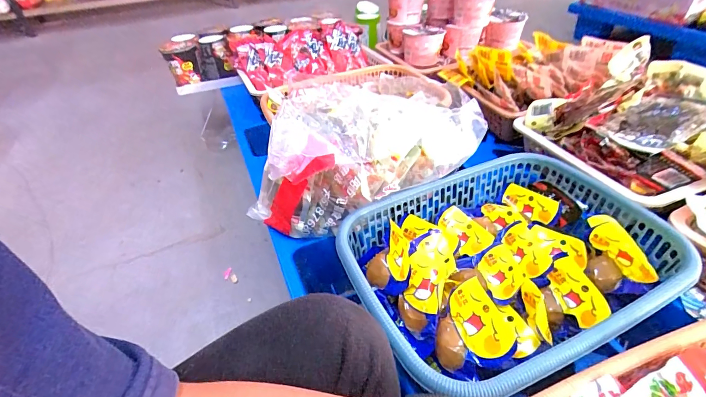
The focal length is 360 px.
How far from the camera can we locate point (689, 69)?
54.8 cm

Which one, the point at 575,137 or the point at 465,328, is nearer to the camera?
the point at 465,328

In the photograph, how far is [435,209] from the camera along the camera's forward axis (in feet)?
1.644

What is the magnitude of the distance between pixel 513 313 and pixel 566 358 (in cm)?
9.1

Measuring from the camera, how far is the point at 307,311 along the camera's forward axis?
0.281m

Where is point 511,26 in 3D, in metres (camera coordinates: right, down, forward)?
(0.392, -0.427, 0.889)

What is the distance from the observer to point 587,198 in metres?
0.465

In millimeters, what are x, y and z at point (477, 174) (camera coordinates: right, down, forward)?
(172, -33, 498)

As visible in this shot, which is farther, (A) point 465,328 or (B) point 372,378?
(A) point 465,328

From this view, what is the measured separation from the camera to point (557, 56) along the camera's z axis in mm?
809

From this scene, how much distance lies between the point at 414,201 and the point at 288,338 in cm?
26.3

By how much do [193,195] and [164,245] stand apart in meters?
0.157

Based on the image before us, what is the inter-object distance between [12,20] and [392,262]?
276.3cm

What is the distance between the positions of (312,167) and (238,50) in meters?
0.673

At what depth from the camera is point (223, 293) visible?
63.0 centimetres

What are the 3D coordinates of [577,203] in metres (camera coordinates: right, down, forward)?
(0.303, 0.007, 0.484)

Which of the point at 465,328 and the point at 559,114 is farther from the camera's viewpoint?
the point at 559,114

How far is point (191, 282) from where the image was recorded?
2.147 ft

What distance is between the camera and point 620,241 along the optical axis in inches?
15.18

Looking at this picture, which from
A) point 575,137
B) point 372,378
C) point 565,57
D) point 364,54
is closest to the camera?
point 372,378

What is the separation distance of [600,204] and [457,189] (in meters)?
0.174

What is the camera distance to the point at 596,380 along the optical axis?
27.2 cm

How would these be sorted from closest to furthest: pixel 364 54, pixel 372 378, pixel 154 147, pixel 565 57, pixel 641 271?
1. pixel 372 378
2. pixel 641 271
3. pixel 565 57
4. pixel 364 54
5. pixel 154 147
